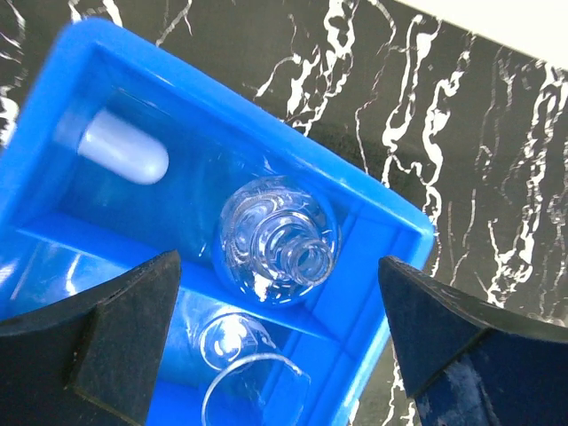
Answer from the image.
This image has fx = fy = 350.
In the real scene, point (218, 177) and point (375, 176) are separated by 12.6 cm, point to point.
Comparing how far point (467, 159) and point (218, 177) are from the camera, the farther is point (467, 159).
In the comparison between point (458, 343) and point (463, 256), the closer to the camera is point (458, 343).
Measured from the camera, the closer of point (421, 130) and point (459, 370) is point (459, 370).
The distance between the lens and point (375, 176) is 27.7 cm.
